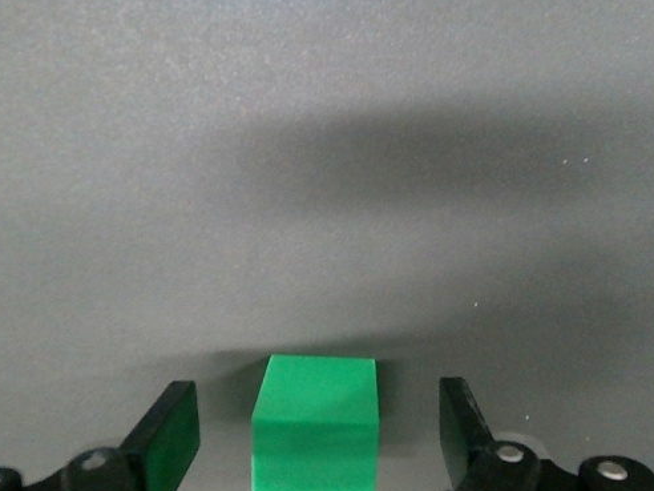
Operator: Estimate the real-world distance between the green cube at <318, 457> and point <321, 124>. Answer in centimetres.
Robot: About 9.4 centimetres, straight-line.
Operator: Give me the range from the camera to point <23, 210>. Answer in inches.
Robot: The depth is 6.4 inches.
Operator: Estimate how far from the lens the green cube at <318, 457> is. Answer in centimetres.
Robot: The green cube at <318, 457> sits about 14.4 centimetres away.
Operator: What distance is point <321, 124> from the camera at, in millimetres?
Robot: Estimated at 150 millimetres.
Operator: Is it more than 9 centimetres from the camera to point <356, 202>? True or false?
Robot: true
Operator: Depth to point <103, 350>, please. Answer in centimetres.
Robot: I'd estimate 17.5 centimetres.
